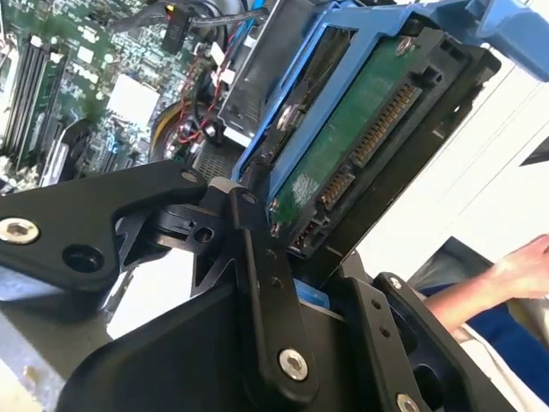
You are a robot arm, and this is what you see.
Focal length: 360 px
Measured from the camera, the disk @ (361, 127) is 4.0 in away.
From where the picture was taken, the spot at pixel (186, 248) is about 4.3 in away.
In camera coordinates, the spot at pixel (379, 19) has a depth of 4.6 in.
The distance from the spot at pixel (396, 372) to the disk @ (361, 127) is 2.5 in.
